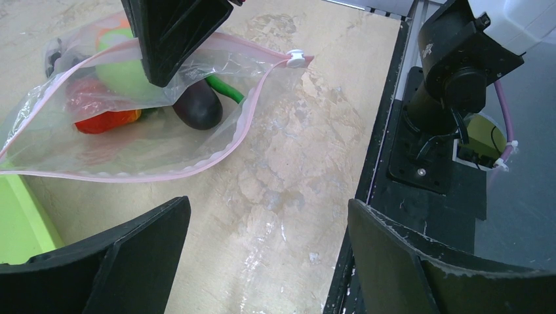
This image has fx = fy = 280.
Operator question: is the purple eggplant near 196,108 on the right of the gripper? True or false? False.
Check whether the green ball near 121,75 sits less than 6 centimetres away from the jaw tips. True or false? False.
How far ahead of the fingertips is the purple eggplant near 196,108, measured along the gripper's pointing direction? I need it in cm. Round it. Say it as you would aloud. Seventeen centimetres.
